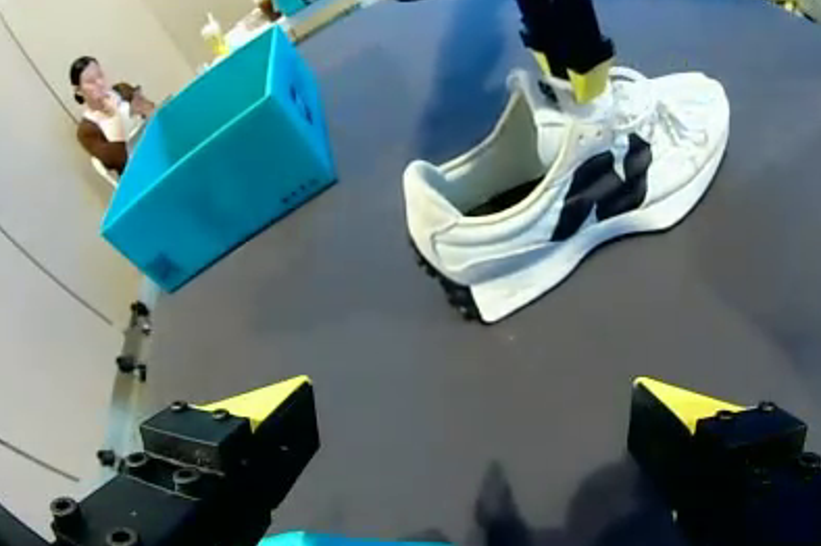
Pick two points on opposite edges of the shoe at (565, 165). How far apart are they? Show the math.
Real span: about 14.1 cm
Opposite edges: (514, 71), (607, 241)
Apparent span = sqrt((607 - 514)^2 + (241 - 71)^2) = 194 px
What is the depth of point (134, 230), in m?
0.423
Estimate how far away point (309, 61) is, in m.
0.857
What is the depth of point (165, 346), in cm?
43.6
